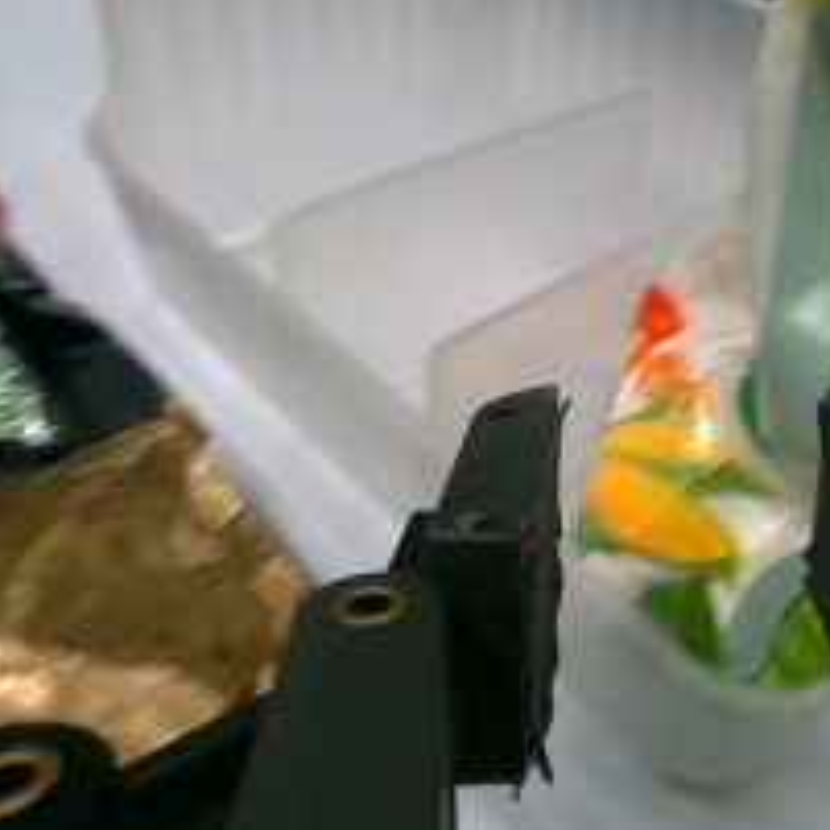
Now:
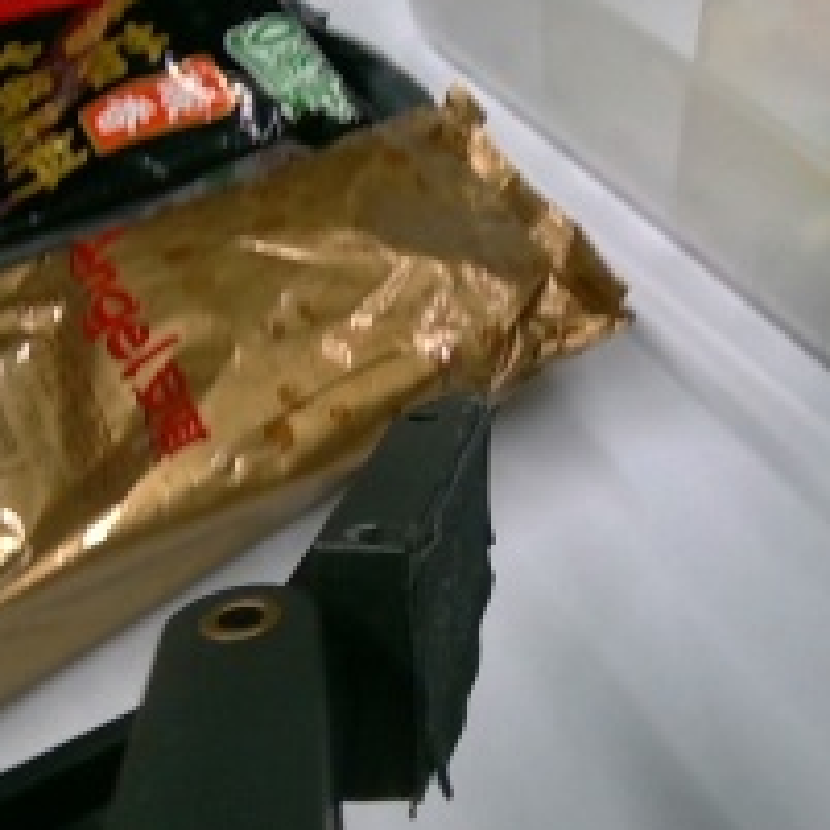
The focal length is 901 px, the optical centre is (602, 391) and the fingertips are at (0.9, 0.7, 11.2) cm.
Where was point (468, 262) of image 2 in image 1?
[162, 661]
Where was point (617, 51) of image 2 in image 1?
[351, 392]
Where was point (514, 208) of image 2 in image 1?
[231, 560]
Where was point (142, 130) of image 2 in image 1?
out of view
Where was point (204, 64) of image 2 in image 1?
out of view
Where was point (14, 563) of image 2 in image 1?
out of view
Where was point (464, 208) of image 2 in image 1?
[169, 568]
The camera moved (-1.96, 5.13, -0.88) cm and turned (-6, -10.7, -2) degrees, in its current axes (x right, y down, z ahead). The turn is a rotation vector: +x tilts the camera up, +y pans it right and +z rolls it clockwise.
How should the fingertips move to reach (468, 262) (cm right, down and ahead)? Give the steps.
Same point in image 1: (162, 661)
Lens distortion: small
Without the rotation = (162, 661) rotated by (6, 10.7, 2) degrees = (356, 535)
Disparity in y = 535 - 262 = 273 px
Pixels from centre = 535 - 391 = 144 px
Depth = (focal length × move down - pixels from centre × move ahead) / disparity = (901 × 5.13 - 144 × (-0.88)) / 273 = (4622.13 - (-126.72)) / 273 = 4748.85 / 273 = 17.4 cm
Right of the camera = (x - centre x) × depth / focal length = (468 - 602) × 17.4 / 901 = -2.6 cm
Down from the camera = (y - centre y) × depth / focal length = (262 - 391) × 17.4 / 901 = -2.5 cm
Offset = (right, down, depth) - fingertips = (-2.6, -2.5, 17.4) - (0.9, 0.7, 11.2) = (-3.5, -3.2, 6.2) cm
If I closed now, would that point be between the fingertips? no
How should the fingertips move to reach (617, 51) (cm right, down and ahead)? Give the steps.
Same point in image 1: (351, 392)
Lens distortion: small
Without the rotation = (351, 392) rotated by (6, 10.7, 2) degrees = (526, 293)
Disparity in y = 293 - 51 = 242 px
Pixels from centre = 293 - 391 = -98 px
Depth = (focal length × move down - pixels from centre × move ahead) / disparity = (901 × 5.13 - (-98) × (-0.88)) / 242 = (4622.13 - 86.24) / 242 = 4535.89 / 242 = 18.7 cm
Right of the camera = (x - centre x) × depth / focal length = (617 - 602) × 18.7 / 901 = 0.3 cm
Down from the camera = (y - centre y) × depth / focal length = (51 - 391) × 18.7 / 901 = -7.1 cm
Offset = (right, down, depth) - fingertips = (0.3, -7.1, 18.7) - (0.9, 0.7, 11.2) = (-0.6, -7.8, 7.5) cm
If I closed now, would that point be between the fingertips? no
